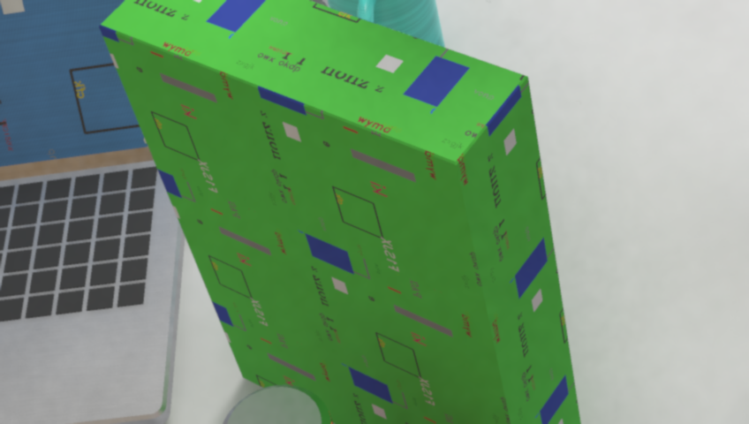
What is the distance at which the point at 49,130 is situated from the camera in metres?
1.055

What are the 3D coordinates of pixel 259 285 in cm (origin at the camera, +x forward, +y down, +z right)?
(84.0, 3.8, -5.9)

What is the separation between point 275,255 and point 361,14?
24.7 cm

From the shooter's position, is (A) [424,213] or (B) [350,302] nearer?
(A) [424,213]

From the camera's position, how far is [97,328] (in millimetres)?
973

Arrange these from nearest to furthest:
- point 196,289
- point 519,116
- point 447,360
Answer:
point 519,116 → point 447,360 → point 196,289

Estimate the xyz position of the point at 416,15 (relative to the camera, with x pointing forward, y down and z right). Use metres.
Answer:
(1.041, -0.124, 0.026)

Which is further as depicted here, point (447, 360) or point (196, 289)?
point (196, 289)

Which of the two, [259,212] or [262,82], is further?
[259,212]

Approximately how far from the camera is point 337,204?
2.389ft

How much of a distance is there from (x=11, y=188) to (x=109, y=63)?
0.351 feet

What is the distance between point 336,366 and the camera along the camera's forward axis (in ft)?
2.804

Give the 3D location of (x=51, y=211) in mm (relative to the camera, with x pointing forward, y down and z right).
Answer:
(1042, 0, -204)

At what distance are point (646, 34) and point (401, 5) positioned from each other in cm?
16.6

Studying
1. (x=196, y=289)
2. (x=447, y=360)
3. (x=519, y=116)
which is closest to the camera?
(x=519, y=116)

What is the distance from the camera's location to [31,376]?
958mm

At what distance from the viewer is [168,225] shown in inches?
40.06

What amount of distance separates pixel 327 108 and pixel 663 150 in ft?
1.234

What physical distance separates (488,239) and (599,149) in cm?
33.3

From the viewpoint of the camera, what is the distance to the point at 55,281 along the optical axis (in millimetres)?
1003

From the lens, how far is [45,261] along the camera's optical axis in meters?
1.015

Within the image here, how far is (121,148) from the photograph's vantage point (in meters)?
1.056

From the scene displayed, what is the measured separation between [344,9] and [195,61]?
1.087 feet
